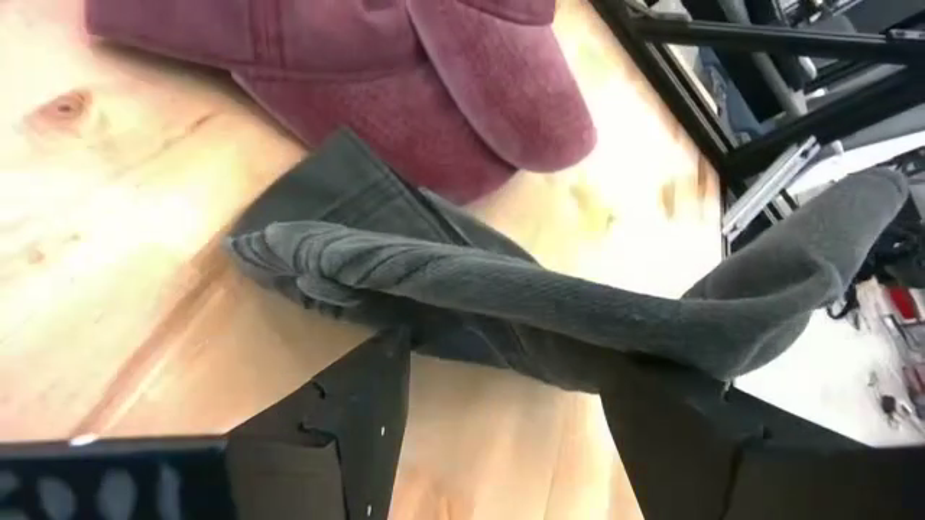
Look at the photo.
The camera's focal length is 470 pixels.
Q: how far should the hand go to the side and up or down to be in front of the hat at (489, 42)
In mm, please. Positive means right and down.
A: (+0, -78)
Q: If we only count the gripper's forward direction, how far is the hat at (489, 42) from the fingertips? In mm, please.
A: 138
